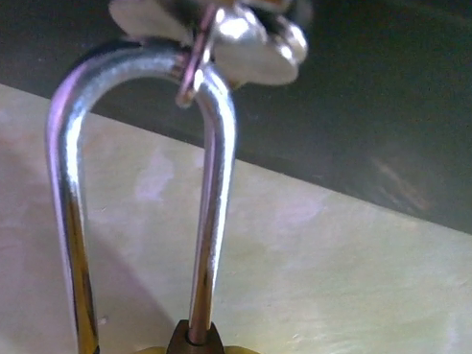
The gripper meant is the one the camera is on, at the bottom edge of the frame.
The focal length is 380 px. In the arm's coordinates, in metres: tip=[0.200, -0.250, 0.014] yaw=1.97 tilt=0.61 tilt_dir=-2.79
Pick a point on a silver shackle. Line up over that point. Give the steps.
Silver shackle: pixel (122, 61)
Going straight down, the gripper lands at: (193, 343)
Offset right in the picture ≈ -0.012 m
Offset up in the picture ≈ 0.046 m
Picture right, in the arm's axes = (cos(yaw), sin(yaw)) = (cos(1.97), sin(1.97)) = (-0.389, 0.921)
Picture up, in the arm's axes = (-sin(yaw), cos(yaw)) = (-0.921, -0.389)
Move = offset right × picture right + offset up × picture up = -0.012 × (-0.389, 0.921) + 0.046 × (-0.921, -0.389) = (-0.038, -0.029) m
Target = tip + move = (0.200, -0.250) + (-0.038, -0.029) = (0.162, -0.279) m
Length of the move = √((-0.038)² + (-0.029)²) = 0.048 m
Lined up to begin with (within 0.02 m)? 0.048 ≥ 0.02, so no
